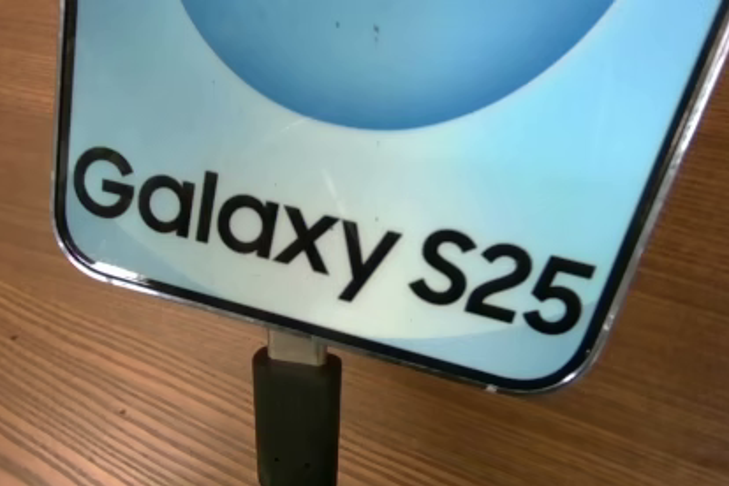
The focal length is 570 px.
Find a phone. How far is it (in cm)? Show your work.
Pixel: (367, 173)
Edges: (53, 196), (662, 196)
Apparent span = 662 − 53 = 609 px
True span ≈ 6.9 cm
Depth = focal length × true span ÷ apparent span = 570 × 6.9 ÷ 609 = 6.5 cm
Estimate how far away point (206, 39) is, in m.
0.063
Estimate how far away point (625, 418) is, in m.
0.257
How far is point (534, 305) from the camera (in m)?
0.061
